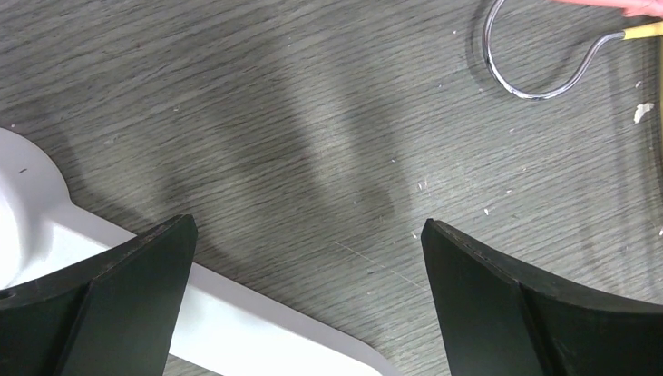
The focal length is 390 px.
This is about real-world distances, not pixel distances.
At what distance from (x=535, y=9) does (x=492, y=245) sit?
102 mm

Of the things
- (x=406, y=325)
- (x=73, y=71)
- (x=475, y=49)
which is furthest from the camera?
(x=406, y=325)

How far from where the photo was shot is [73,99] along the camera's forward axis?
0.137 m

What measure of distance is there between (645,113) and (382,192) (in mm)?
127

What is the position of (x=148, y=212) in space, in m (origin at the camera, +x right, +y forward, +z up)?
(-0.073, 0.152, -0.010)

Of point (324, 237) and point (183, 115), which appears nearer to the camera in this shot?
point (183, 115)

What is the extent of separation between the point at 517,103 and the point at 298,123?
3.71 inches

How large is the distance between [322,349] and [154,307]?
7.2 centimetres

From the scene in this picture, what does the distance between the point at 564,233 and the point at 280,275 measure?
0.443 feet

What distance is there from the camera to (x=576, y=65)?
17.1 cm

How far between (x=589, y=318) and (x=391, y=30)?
12.4 cm

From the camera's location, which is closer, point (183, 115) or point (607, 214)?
point (183, 115)

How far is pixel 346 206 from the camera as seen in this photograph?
167mm

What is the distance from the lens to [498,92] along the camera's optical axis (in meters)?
0.167

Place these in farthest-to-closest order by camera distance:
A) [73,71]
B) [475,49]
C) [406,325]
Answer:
1. [406,325]
2. [475,49]
3. [73,71]

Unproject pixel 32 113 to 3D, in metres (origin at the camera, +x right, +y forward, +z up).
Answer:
(-0.109, 0.135, 0.027)

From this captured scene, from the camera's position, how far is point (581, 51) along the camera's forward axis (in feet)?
0.557

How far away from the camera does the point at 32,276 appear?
0.128m

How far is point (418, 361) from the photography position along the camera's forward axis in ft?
0.631

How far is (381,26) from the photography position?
0.499ft

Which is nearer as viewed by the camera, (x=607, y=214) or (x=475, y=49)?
(x=475, y=49)

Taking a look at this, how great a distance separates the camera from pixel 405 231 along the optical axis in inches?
6.87

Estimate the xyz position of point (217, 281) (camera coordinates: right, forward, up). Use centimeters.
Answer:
(-4.5, 15.3, -3.7)
